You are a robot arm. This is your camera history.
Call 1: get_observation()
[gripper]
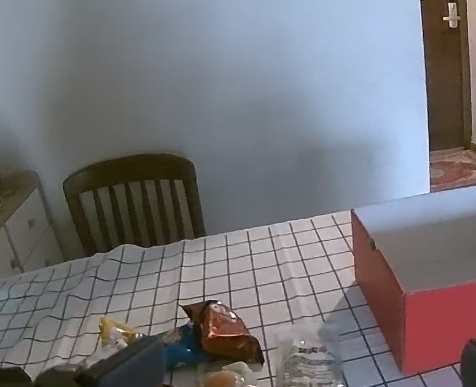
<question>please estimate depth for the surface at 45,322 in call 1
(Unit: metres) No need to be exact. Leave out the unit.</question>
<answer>0.6</answer>
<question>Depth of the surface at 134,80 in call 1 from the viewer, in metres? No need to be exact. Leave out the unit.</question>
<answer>1.3</answer>
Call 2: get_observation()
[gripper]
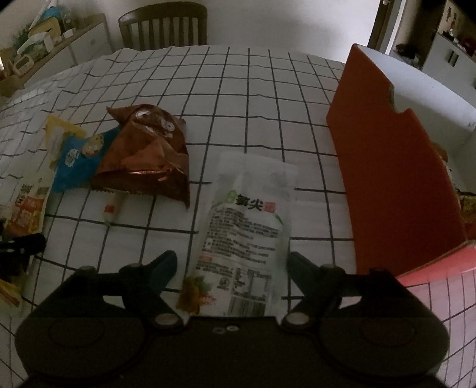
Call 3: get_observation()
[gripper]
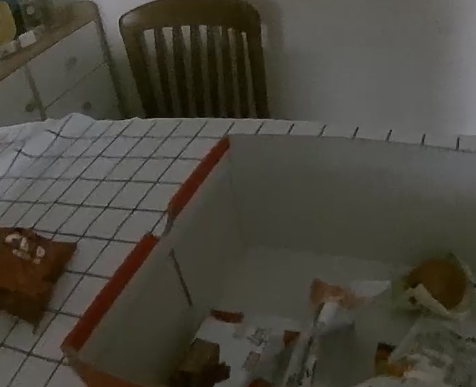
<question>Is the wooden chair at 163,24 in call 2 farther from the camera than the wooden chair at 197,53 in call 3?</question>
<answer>No.</answer>
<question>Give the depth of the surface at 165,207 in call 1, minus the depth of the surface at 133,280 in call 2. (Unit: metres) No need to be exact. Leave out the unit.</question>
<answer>1.3</answer>
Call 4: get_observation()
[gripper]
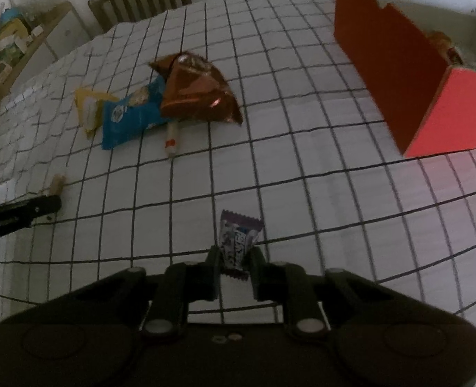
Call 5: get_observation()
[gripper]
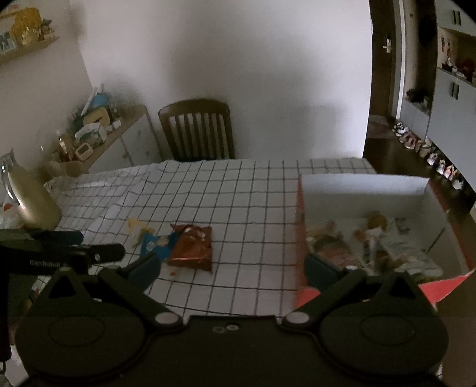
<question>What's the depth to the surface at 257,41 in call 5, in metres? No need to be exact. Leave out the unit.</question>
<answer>0.8</answer>
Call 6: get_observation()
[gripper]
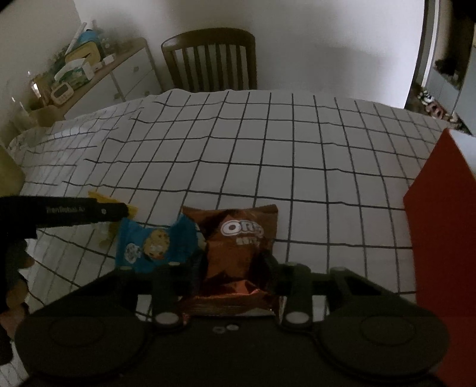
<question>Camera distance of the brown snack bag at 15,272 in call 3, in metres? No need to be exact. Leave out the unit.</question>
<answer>0.4</answer>
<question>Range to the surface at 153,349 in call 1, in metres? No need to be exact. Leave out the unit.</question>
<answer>0.1</answer>
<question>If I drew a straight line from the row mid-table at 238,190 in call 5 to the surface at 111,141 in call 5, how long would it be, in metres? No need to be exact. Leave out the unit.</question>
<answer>0.7</answer>
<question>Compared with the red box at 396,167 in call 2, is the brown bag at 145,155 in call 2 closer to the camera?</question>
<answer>No.</answer>
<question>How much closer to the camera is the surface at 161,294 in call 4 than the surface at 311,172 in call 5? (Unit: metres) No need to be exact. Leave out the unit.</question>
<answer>0.5</answer>
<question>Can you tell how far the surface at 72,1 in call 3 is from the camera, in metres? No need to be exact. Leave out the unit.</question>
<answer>1.3</answer>
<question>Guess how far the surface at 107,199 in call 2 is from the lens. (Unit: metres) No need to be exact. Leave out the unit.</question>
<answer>0.2</answer>
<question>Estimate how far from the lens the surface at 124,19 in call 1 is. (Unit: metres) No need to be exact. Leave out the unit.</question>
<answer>1.2</answer>
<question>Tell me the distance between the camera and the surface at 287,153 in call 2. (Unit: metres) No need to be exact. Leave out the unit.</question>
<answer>0.2</answer>
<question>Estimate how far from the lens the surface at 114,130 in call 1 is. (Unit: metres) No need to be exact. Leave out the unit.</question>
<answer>1.3</answer>
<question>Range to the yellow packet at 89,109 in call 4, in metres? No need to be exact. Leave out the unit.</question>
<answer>0.3</answer>
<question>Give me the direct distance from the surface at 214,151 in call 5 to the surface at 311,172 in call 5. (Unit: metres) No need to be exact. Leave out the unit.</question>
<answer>0.8</answer>
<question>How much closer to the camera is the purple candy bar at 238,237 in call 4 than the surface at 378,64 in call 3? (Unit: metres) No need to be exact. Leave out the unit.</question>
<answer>1.0</answer>
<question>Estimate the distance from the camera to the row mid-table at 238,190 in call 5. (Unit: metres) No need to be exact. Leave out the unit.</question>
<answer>0.5</answer>
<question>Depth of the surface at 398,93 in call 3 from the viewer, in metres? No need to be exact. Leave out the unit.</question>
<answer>1.2</answer>
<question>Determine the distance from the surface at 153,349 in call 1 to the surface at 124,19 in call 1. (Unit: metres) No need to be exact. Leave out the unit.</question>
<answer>1.3</answer>
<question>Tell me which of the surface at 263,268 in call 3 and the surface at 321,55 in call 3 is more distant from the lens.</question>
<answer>surface at 321,55 in call 3</answer>
